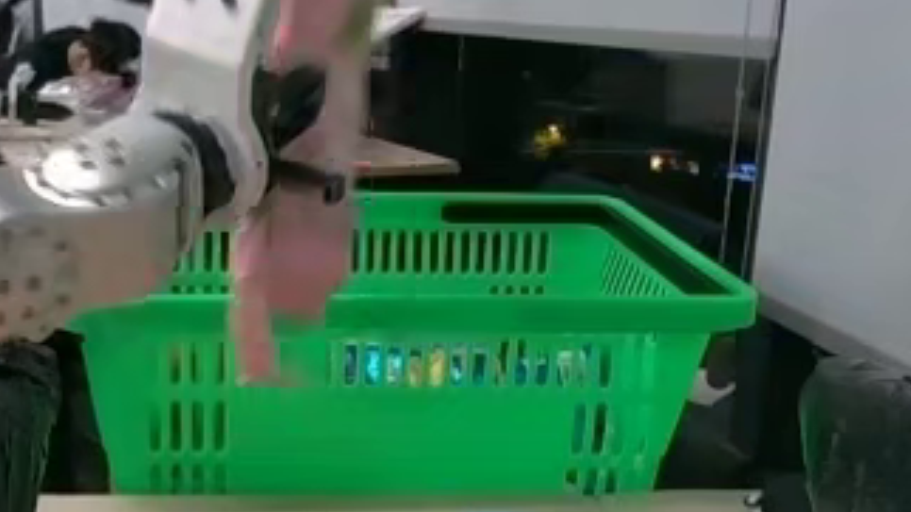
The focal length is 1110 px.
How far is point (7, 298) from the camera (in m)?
0.36
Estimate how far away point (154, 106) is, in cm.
43.2
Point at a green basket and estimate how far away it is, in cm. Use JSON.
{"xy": [510, 340], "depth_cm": 61.9}
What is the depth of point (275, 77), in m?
0.44
